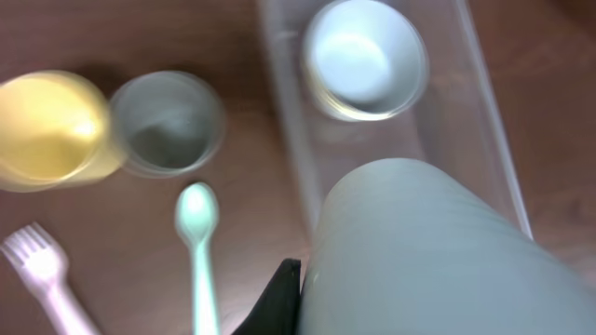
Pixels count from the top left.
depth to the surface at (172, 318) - 28 cm.
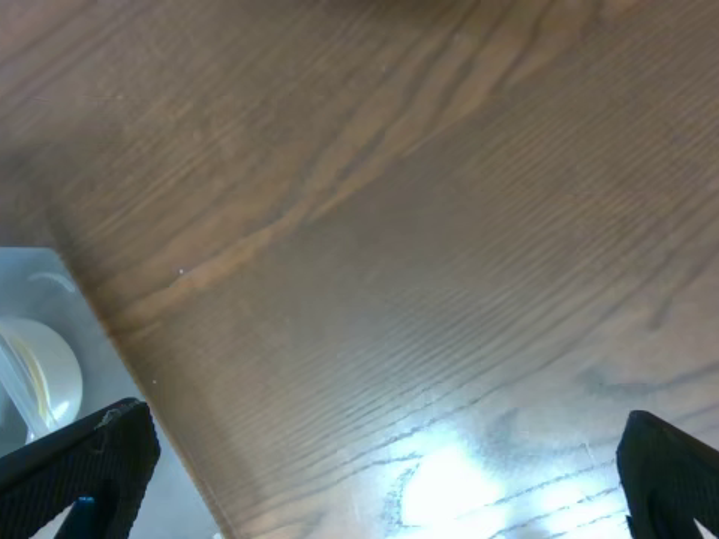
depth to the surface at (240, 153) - 34 cm.
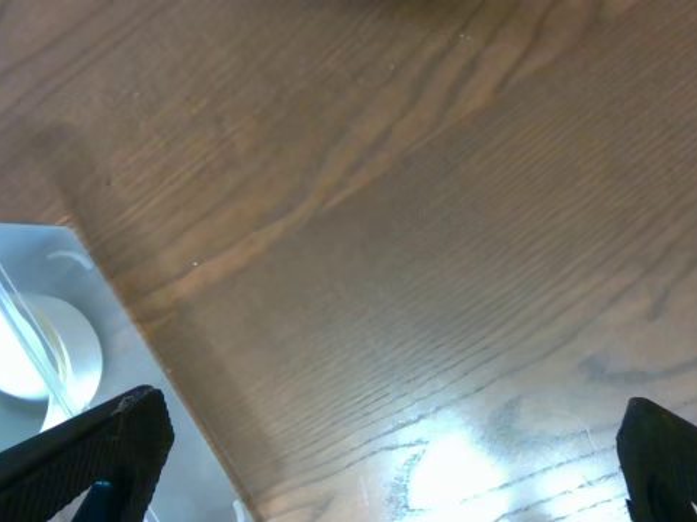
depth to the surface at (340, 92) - 32 cm.
